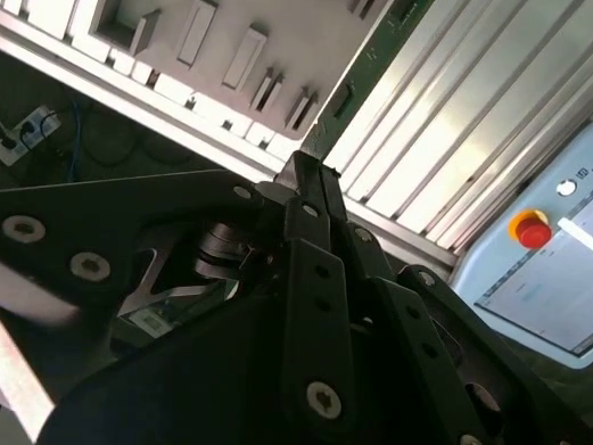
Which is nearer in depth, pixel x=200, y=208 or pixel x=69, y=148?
pixel x=200, y=208

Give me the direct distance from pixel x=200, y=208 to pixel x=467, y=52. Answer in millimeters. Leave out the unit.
366

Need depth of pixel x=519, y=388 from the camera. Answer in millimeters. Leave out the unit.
98

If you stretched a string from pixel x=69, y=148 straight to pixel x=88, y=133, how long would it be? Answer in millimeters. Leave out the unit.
81

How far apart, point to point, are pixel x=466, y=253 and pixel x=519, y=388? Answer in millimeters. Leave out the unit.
407

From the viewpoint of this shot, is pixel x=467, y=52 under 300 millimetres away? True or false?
false

